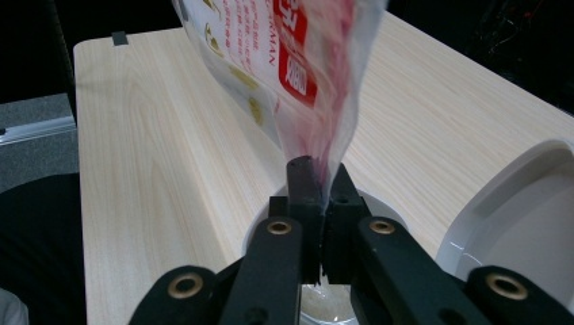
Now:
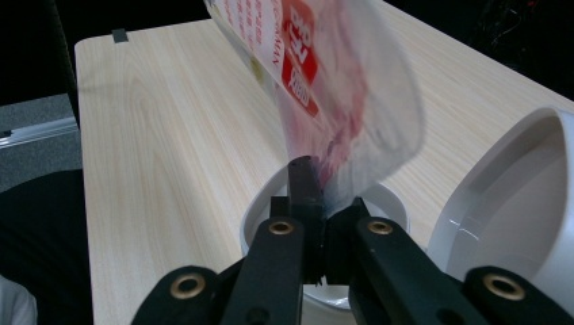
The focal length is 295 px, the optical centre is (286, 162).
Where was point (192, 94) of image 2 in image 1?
[192, 99]
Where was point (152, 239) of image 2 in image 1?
[149, 248]
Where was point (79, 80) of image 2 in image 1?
[77, 82]
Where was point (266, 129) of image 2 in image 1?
[265, 137]
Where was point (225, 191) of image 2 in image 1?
[224, 201]
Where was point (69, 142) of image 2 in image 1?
[65, 142]
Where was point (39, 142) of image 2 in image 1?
[34, 142]
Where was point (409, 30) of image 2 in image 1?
[409, 40]
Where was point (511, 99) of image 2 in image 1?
[509, 112]
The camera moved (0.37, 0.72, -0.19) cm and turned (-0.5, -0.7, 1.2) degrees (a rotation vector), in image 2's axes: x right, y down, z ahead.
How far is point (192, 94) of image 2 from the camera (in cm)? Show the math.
In image 1: (192, 99)
Lens distortion: small
Without the rotation = (192, 99) rotated by (0.5, 0.7, -1.2) degrees = (194, 98)
Shift in y = 98 − 94 = 4 px, too small to triangulate
Depth by eye ≈ 38.0 cm
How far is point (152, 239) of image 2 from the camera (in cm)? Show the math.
In image 1: (149, 248)
Lens distortion: small
Without the rotation = (149, 248) rotated by (0.5, 0.7, -1.2) degrees = (155, 248)
Shift in y = 248 − 239 = 9 px, too small to triangulate
Depth by eye ≈ 24.3 cm
